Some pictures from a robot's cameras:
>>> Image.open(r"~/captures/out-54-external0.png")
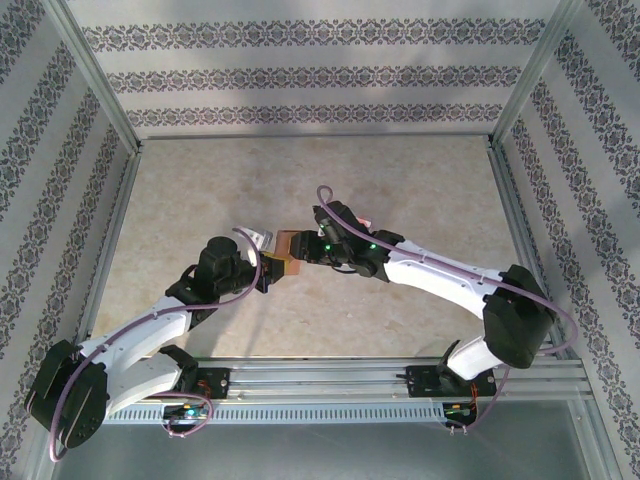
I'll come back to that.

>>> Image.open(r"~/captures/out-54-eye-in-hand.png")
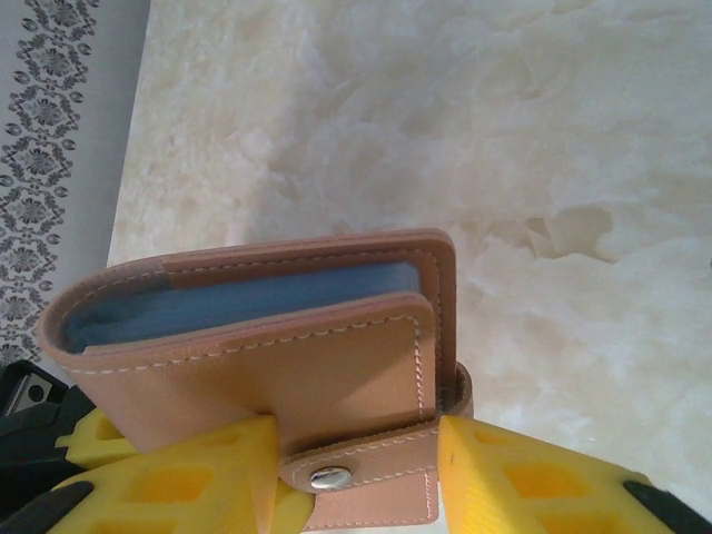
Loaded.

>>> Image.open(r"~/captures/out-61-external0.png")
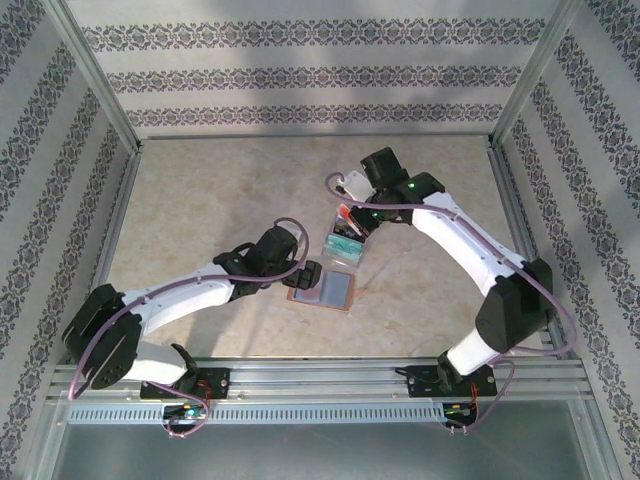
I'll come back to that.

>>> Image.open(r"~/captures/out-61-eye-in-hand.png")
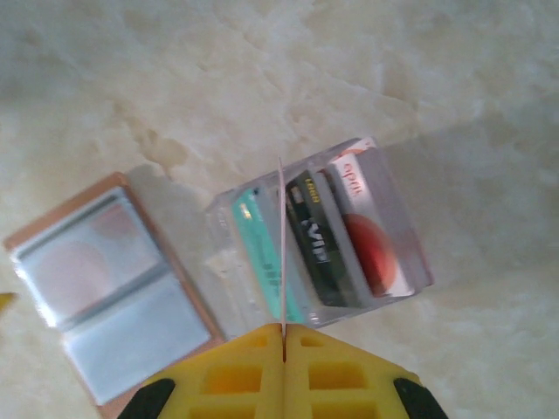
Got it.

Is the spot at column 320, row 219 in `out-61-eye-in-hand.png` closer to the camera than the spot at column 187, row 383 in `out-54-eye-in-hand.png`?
no
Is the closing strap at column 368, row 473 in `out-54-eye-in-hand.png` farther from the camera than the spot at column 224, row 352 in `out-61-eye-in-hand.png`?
yes
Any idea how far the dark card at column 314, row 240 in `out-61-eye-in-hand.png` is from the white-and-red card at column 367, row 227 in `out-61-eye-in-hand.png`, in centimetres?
approx. 3.8 centimeters
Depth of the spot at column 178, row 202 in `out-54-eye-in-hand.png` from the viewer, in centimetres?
approx. 44.3 centimeters
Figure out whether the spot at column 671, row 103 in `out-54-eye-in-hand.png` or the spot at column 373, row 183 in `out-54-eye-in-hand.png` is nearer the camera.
the spot at column 671, row 103 in `out-54-eye-in-hand.png`
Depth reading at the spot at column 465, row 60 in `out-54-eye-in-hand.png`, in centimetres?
approx. 25.6 centimeters
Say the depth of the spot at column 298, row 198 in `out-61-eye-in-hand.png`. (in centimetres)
approx. 22.7 centimeters
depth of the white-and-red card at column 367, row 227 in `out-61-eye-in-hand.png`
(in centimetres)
approx. 20.2 centimeters
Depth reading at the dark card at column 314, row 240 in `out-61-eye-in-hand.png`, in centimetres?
approx. 22.5 centimeters
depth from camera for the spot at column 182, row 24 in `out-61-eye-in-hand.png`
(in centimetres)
approx. 28.4 centimeters
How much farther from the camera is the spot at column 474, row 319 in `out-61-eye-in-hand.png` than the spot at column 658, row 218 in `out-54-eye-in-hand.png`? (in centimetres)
7.6 centimeters
